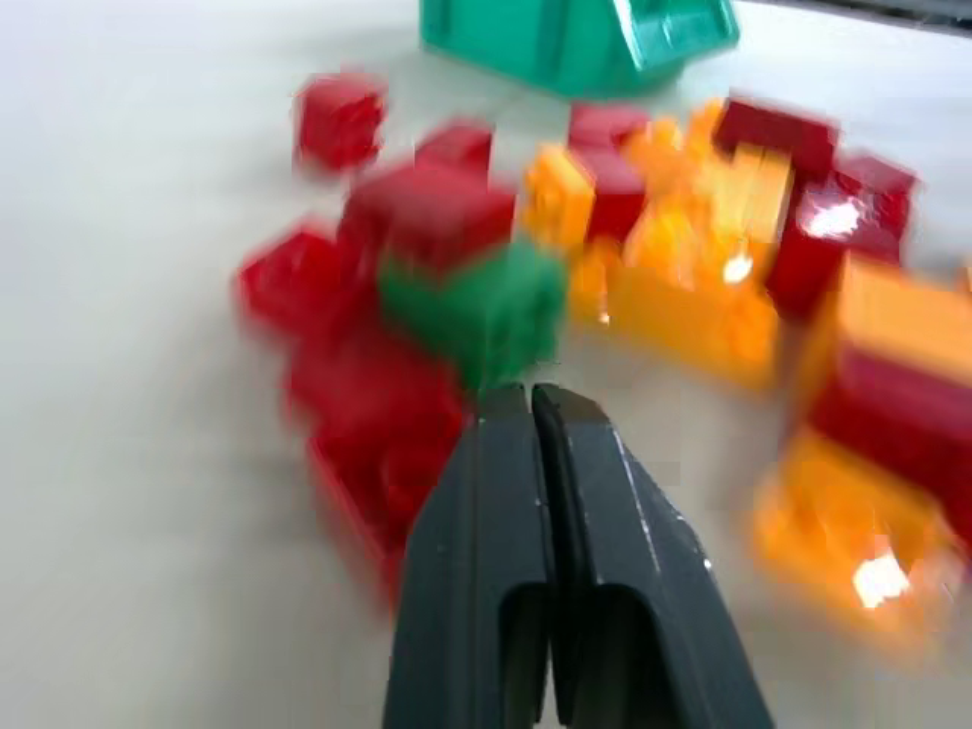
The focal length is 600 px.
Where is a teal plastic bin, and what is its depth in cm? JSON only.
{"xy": [579, 49], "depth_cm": 30.4}
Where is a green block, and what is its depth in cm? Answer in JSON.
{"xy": [491, 318], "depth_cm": 12.8}
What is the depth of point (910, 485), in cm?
11.7
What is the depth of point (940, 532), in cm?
11.1
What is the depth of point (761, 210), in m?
0.181
